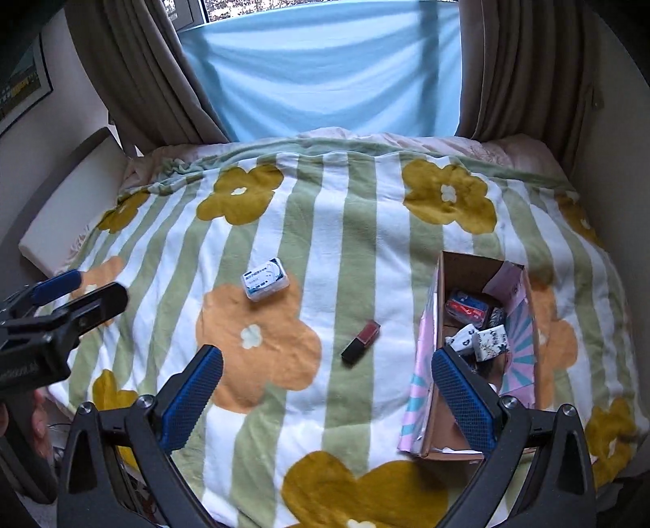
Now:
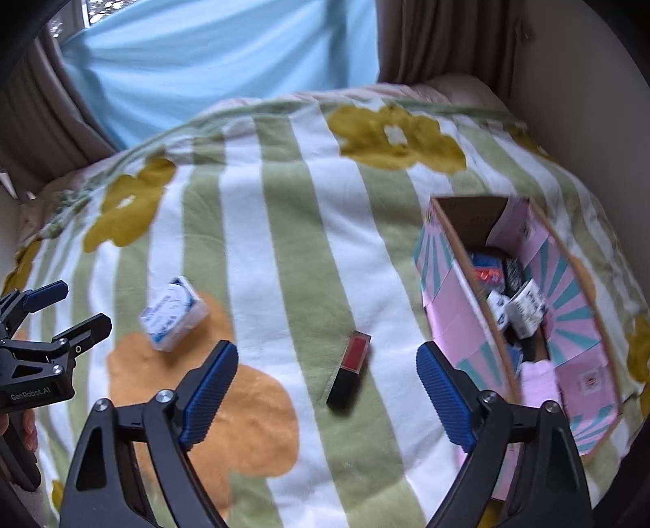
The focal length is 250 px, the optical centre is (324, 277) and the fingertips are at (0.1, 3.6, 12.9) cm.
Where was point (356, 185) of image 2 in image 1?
[404, 229]
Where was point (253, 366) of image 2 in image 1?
[306, 323]
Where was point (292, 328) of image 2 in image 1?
[336, 308]
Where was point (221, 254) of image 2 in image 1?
[306, 251]
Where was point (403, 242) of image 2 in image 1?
[424, 275]
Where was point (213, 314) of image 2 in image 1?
[290, 287]
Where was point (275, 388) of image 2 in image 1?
[314, 339]
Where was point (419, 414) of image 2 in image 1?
[392, 383]
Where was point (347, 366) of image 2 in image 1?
[360, 338]
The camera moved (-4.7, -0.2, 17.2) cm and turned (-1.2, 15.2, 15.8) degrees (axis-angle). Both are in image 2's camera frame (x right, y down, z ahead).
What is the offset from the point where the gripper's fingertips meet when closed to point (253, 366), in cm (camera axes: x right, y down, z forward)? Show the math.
Same point in image 1: (306, 323)
Lens distortion: too large to triangulate
Estimated depth ≈ 25.4 cm
Right of the camera ≈ -7.8 cm
Down from the camera ≈ 9.8 cm
Offset = (right, down, depth) - fingertips = (-7.8, 9.8, 25.4) - (0.1, 3.6, 12.9) = (-7.9, 6.2, 12.5) cm
Would the fingertips close on that exact spot? no
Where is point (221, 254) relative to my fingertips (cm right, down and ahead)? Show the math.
Same point in image 1: (306, 251)
Lens distortion: small
Without the rotation = (306, 251) rotated by (1.2, -15.2, -15.8) degrees = (229, 260)
Shift in x = 229 - 221 = 8 px, too small to triangulate
Estimated depth ≈ 31.8 cm
Right of the camera ≈ -14.1 cm
Down from the camera ≈ -3.2 cm
Offset = (right, down, depth) - fingertips = (-14.1, -3.2, 31.8) - (0.1, 3.6, 12.9) = (-14.2, -6.8, 18.9) cm
Would the fingertips close on that exact spot? no
